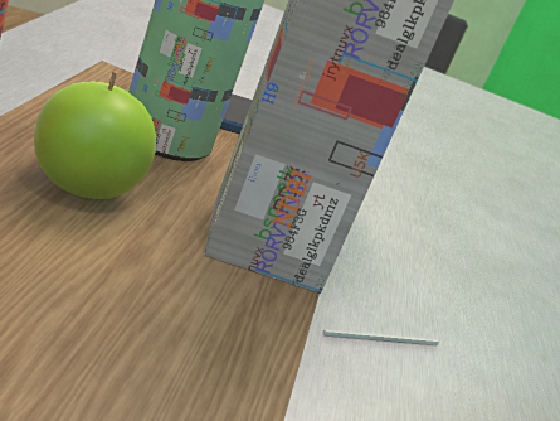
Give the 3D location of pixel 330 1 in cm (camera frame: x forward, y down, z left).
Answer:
(39.4, -9.7, -2.3)

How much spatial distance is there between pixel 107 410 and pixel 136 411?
1.2 cm

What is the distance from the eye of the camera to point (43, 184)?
1.500ft

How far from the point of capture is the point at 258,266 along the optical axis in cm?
45.3

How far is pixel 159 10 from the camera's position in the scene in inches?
20.43

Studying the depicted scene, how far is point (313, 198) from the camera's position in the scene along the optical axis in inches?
17.17

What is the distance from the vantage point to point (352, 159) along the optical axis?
0.427 metres

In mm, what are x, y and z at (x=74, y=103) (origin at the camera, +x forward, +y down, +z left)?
(429, -55, 107)

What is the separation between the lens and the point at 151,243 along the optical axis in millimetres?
443

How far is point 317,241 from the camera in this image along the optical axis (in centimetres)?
44.7

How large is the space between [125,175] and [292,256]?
10.0cm

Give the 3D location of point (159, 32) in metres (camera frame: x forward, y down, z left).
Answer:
(0.519, -0.111, 0.075)

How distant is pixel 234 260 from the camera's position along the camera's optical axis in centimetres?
45.2

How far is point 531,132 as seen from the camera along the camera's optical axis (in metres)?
0.998
